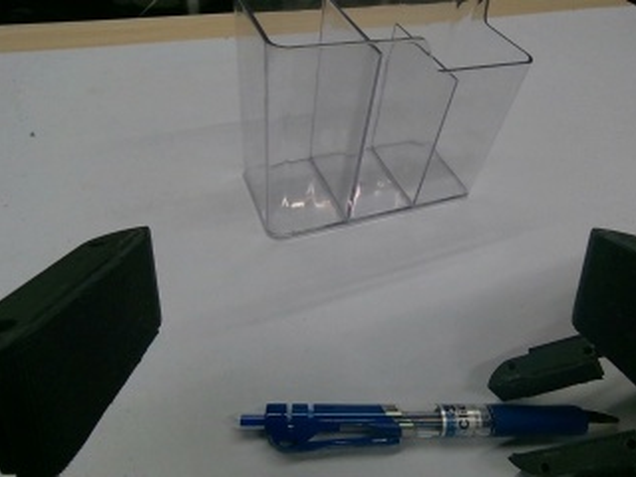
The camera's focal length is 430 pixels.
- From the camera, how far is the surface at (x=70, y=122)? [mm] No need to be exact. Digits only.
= 273
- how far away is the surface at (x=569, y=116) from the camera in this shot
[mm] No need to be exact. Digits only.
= 331
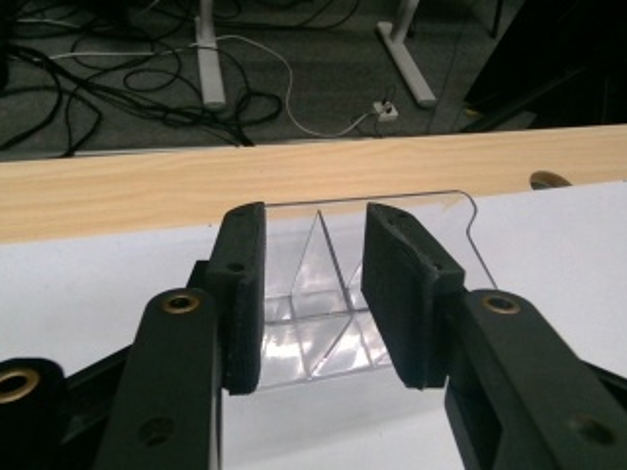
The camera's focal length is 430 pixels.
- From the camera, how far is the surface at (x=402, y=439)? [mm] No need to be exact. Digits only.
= 252
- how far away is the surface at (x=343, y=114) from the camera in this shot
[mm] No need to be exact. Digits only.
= 1391
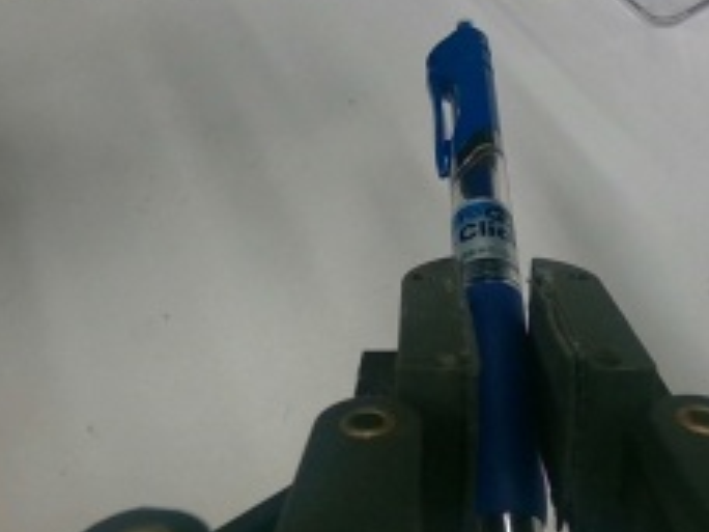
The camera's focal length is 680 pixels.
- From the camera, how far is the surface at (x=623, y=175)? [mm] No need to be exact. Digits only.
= 201
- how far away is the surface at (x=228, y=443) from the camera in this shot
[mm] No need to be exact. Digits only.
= 204
